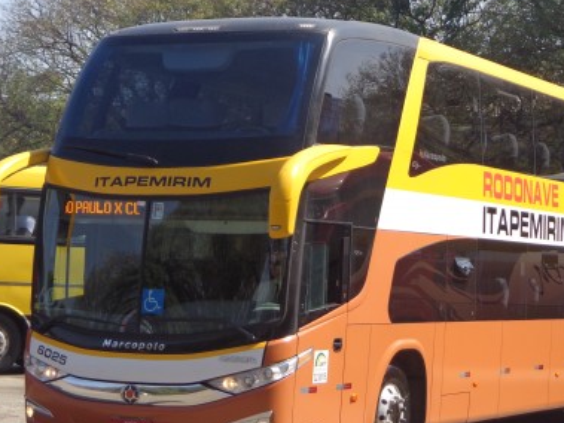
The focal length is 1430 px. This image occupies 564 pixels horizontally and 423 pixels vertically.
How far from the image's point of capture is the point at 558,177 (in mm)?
16618

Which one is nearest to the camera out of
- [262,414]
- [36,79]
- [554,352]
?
[262,414]

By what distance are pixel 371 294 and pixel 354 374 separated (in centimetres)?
75

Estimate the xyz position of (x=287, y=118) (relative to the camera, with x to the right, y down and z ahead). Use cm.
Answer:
(5, -74, 1143)

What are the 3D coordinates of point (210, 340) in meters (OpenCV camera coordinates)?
(-0.55, 0.99, 11.06)

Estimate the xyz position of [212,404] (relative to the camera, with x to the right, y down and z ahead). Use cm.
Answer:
(-53, 147, 1098)

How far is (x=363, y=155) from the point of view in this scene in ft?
39.7

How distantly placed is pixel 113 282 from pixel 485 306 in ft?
15.7

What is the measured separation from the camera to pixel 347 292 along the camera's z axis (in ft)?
39.3

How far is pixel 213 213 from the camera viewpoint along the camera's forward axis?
1133cm

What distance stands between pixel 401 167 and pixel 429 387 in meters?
2.15

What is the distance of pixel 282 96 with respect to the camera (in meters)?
11.5

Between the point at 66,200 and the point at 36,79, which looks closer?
the point at 66,200

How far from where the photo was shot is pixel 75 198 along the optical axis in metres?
11.8

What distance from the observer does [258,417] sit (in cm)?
1096

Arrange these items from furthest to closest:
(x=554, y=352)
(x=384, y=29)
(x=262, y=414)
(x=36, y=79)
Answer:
(x=36, y=79) > (x=554, y=352) > (x=384, y=29) > (x=262, y=414)

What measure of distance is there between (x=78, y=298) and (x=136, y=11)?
1460 inches

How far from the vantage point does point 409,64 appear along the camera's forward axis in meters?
13.2

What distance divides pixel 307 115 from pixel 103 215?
185 centimetres

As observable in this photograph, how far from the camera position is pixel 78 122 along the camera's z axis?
1212cm

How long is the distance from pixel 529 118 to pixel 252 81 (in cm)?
513

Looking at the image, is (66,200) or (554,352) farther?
(554,352)

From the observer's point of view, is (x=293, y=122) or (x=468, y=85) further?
(x=468, y=85)
